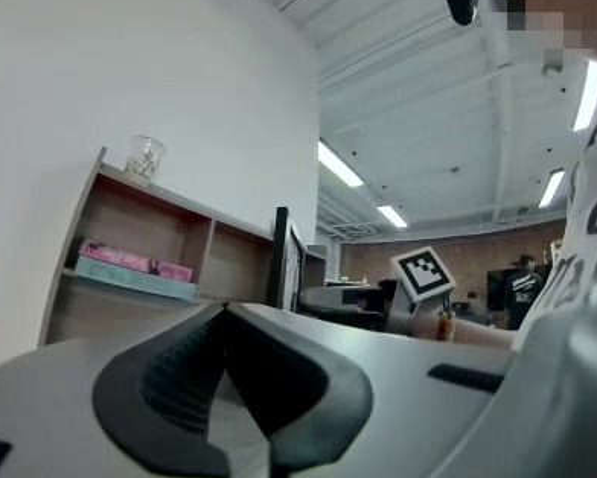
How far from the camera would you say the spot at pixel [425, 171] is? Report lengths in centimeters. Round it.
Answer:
340 cm
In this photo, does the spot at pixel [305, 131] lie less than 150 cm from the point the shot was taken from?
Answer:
yes
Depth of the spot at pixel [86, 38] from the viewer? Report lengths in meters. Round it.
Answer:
0.31 m
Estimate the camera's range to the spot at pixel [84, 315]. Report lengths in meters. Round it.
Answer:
0.40 m
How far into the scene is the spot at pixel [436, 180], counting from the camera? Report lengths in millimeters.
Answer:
3646 mm
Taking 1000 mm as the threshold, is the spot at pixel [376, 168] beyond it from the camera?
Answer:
yes
